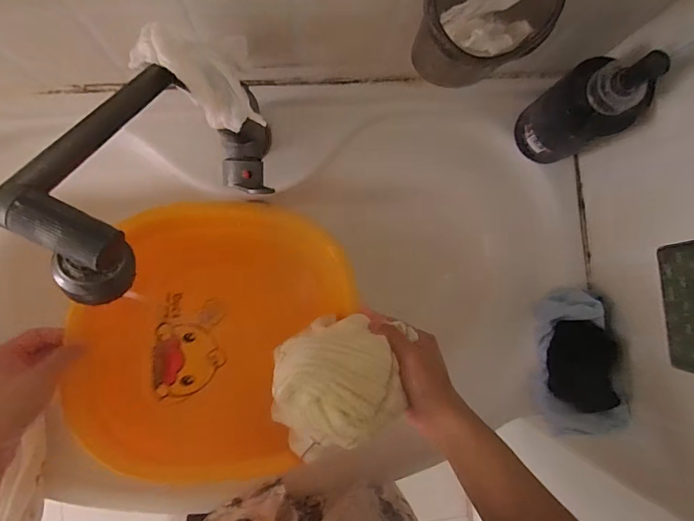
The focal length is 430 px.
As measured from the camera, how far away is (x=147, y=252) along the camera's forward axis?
496mm

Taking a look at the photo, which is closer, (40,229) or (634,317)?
(40,229)

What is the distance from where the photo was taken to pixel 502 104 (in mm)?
528

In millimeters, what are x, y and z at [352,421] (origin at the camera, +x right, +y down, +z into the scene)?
(5, 131, 350)

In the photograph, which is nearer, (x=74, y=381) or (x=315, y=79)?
(x=74, y=381)

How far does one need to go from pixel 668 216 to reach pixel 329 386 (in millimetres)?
360

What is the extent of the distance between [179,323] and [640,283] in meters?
0.52

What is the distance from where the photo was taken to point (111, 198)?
502mm

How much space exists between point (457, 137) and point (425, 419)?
36.0cm

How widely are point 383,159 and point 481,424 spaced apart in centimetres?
36.6

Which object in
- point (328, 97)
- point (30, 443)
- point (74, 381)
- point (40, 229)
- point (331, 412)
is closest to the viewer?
point (40, 229)

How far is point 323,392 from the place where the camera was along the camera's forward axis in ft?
1.12

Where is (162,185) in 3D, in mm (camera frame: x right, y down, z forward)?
(-224, -92, 525)

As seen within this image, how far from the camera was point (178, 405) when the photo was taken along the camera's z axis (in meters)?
0.45

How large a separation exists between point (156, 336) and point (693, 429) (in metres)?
0.57

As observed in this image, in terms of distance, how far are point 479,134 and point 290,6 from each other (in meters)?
0.29

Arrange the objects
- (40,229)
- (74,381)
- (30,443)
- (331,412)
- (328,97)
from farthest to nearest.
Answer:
(328,97), (30,443), (74,381), (331,412), (40,229)

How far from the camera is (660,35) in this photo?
1.418 ft

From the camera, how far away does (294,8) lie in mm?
373

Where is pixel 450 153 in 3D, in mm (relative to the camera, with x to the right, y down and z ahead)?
(139, -143, 579)

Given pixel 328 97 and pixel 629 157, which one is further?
pixel 328 97

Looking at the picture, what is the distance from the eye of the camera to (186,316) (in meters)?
0.52

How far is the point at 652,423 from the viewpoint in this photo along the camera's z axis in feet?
1.50
